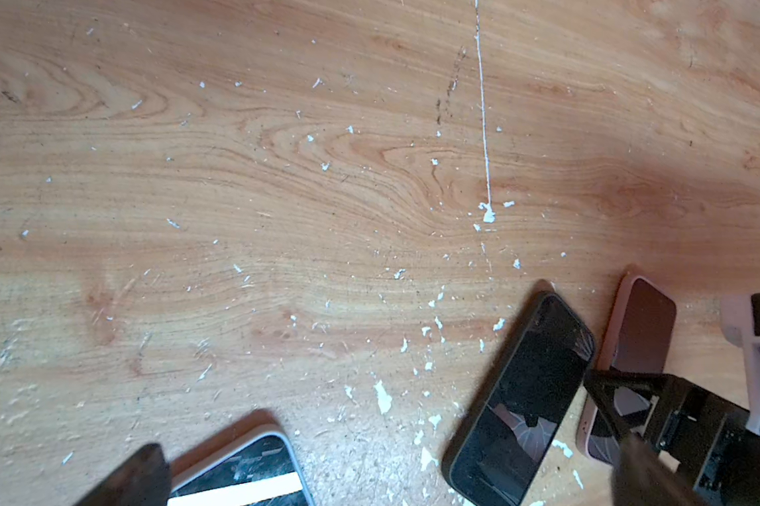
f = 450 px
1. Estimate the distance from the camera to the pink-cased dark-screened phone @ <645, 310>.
39.4 cm
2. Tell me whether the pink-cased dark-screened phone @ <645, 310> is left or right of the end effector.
Right
